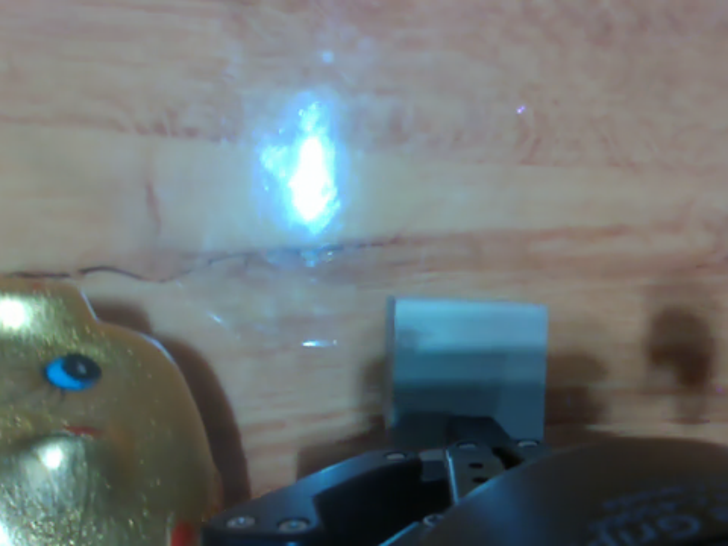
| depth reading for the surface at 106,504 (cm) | 16.7 |
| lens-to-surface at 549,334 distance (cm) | 27.4 |
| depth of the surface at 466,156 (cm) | 27.1 |
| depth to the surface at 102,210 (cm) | 26.7 |
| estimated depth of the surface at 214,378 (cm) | 26.8 |
